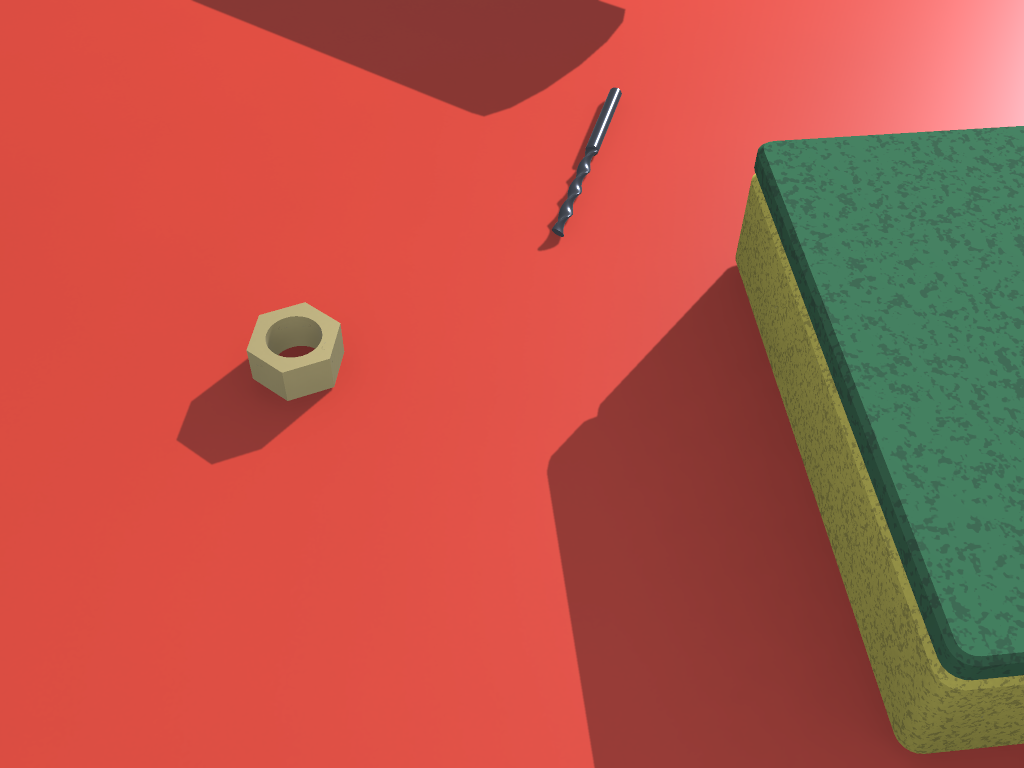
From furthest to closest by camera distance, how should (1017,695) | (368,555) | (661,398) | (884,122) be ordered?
(884,122), (661,398), (368,555), (1017,695)

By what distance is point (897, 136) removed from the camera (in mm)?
237

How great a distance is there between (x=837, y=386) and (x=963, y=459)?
2.4 centimetres

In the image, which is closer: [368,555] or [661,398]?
[368,555]

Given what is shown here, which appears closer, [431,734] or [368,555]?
[431,734]

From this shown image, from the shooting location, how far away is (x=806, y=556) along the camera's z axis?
0.689 feet

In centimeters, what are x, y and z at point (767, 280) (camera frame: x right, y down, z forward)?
(4.9, -2.0, 23.4)

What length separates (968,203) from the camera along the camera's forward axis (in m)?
0.224

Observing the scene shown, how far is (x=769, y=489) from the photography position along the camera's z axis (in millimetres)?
219

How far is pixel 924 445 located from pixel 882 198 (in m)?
0.058

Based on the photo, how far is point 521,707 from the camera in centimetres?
19.1

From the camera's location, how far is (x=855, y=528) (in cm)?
19.7

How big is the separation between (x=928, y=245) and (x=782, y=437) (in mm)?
43

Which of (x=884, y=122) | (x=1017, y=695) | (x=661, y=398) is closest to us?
(x=1017, y=695)

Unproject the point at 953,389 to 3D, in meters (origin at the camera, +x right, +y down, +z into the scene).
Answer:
(0.071, 0.001, 0.194)

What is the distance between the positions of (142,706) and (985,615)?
0.417ft

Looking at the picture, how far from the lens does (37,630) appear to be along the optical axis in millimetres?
199

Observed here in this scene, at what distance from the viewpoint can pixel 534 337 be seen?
24.3 cm

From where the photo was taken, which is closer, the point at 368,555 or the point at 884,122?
the point at 368,555

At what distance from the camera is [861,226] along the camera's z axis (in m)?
0.219

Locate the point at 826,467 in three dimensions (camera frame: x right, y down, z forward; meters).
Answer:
(0.054, 0.014, 0.208)

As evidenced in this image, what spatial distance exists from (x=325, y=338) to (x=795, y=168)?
3.74 inches

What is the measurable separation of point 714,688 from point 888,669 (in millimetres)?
27
